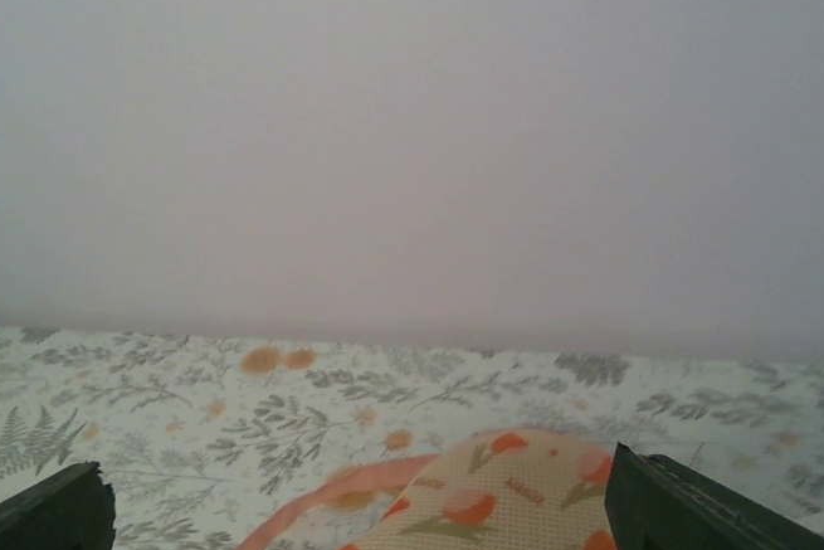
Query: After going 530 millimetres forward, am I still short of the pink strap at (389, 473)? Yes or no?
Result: No.
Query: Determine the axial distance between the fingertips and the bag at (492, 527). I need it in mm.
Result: 139 millimetres.
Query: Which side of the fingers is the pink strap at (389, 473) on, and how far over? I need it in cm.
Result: 1.3 centimetres right.
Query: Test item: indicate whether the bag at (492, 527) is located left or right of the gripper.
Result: Right.
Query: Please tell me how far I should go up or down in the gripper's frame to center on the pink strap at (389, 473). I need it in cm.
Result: 21.3 centimetres down.
